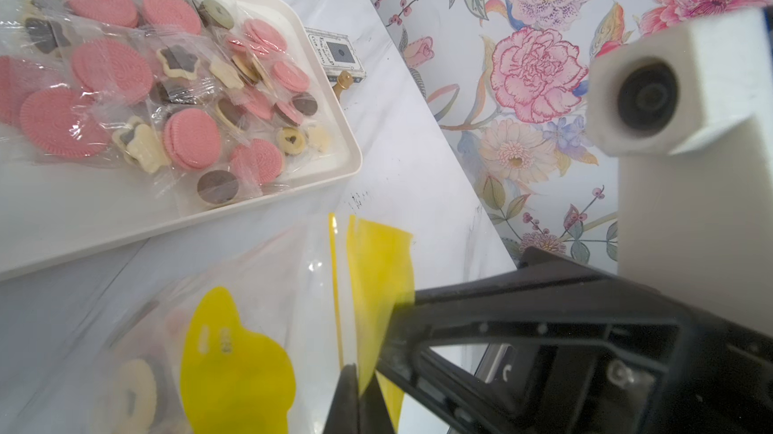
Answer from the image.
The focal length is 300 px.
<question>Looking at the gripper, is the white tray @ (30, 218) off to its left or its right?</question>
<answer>The answer is left.</answer>
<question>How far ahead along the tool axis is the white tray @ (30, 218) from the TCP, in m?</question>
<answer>Around 0.094 metres to go.</answer>
